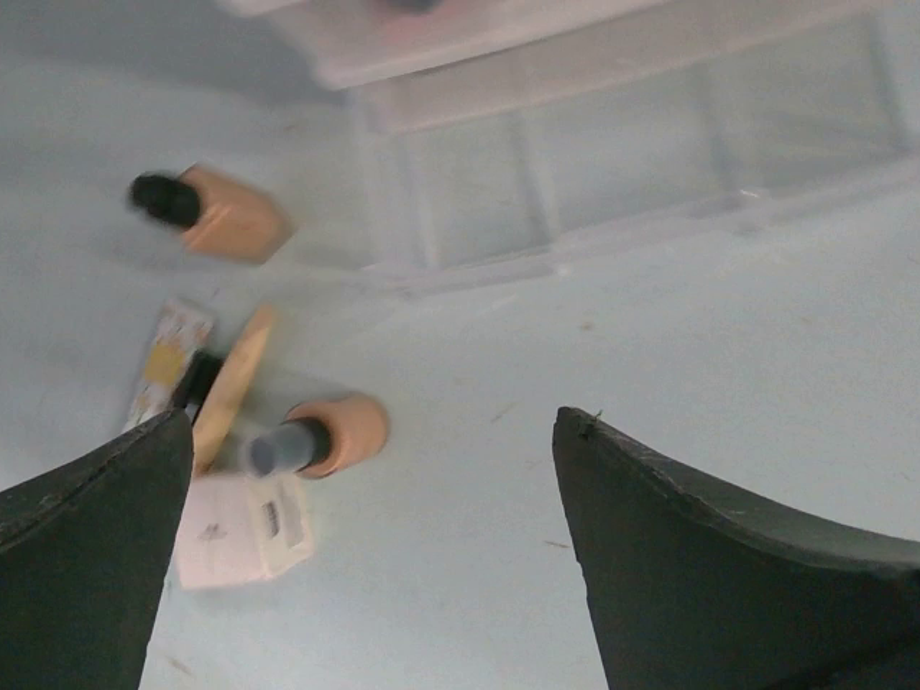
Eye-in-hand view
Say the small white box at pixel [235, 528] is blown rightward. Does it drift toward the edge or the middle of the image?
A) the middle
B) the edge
A)
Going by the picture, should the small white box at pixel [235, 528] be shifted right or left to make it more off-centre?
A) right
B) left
B)
